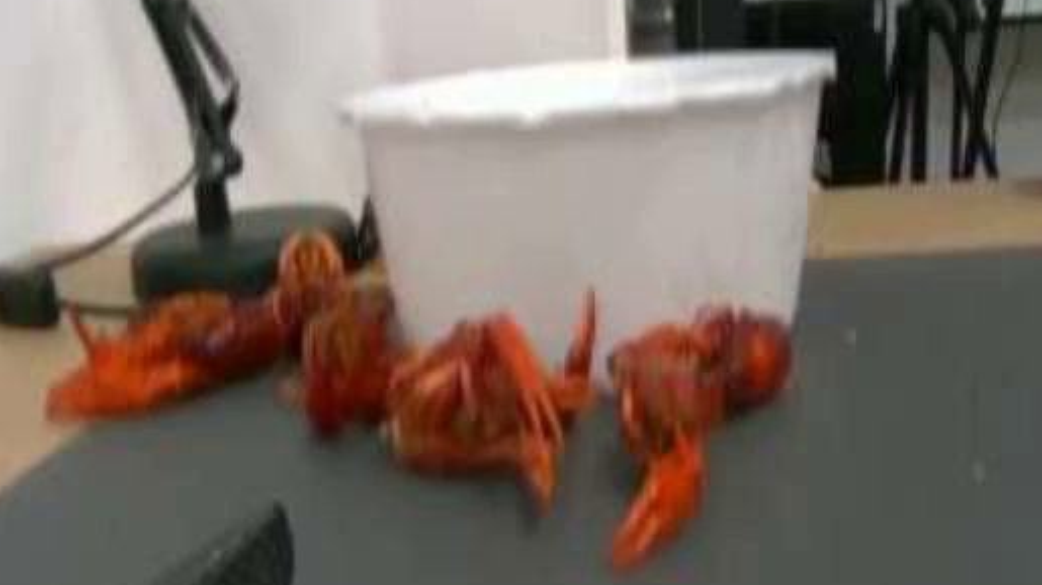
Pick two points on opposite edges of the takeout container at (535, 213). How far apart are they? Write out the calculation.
Real span ≈ 18.0 cm
Endpoints: (378, 227), (808, 191)
Apparent span = √((808 - 378)² + (227 - 191)²) = 432 px
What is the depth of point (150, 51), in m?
0.79
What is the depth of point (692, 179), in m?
0.37
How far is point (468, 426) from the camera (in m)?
0.33
